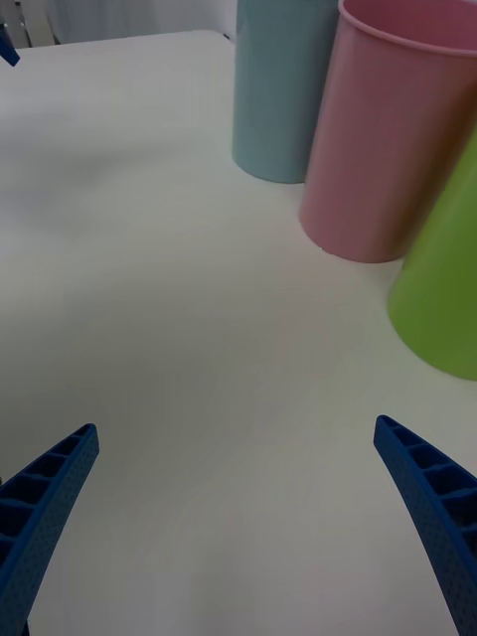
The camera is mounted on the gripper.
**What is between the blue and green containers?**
The pink container

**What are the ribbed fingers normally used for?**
Gripping objects

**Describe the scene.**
Three plain cup-like containers, light blue, pink and lime green, stand in a row on a pale, smooth tabletop. The two dark blue ribbed fingers of a gripper reach in from the lower left and lower right. Most of the table between them is empty.

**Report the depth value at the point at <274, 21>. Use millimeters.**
407

